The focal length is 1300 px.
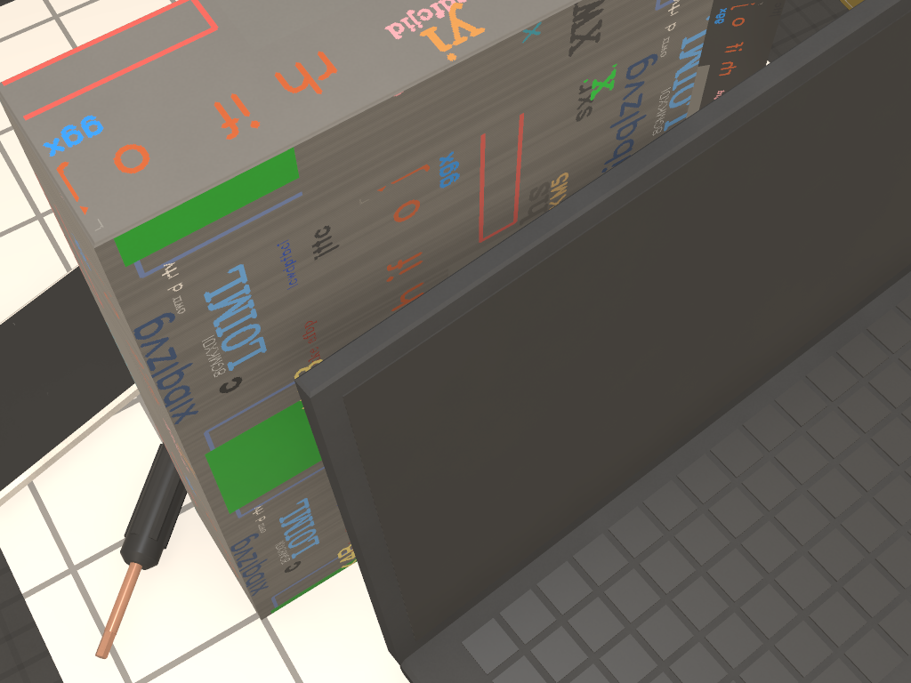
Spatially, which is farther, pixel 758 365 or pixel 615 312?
pixel 758 365

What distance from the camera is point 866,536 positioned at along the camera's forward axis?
52.6 cm

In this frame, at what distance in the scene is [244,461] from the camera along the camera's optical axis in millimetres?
406

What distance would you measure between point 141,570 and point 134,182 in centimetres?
27.9

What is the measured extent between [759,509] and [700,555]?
0.033 metres

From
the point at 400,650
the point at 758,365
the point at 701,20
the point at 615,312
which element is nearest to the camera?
the point at 701,20

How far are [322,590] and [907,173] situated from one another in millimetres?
288

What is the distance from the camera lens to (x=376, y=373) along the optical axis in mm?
363

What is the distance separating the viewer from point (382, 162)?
325 mm

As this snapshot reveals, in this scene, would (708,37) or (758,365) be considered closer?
(708,37)

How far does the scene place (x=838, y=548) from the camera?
524 mm

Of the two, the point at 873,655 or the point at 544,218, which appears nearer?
the point at 544,218

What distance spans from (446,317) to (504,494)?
116 millimetres

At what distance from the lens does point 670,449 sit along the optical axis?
1.773ft

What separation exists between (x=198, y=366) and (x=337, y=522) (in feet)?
0.512

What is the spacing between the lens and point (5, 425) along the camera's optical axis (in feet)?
1.830

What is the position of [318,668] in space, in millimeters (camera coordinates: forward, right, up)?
(514, -54, -130)

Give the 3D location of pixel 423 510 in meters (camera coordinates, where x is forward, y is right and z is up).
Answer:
(0.433, -0.011, -0.056)

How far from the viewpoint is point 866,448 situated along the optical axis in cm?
54.5

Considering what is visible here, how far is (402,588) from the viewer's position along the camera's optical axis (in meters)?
0.461

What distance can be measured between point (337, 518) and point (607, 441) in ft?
0.348

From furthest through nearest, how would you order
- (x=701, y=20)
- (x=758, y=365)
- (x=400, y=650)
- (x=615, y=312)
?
(x=758, y=365), (x=400, y=650), (x=615, y=312), (x=701, y=20)

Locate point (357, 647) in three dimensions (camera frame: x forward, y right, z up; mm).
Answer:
(518, -39, -122)
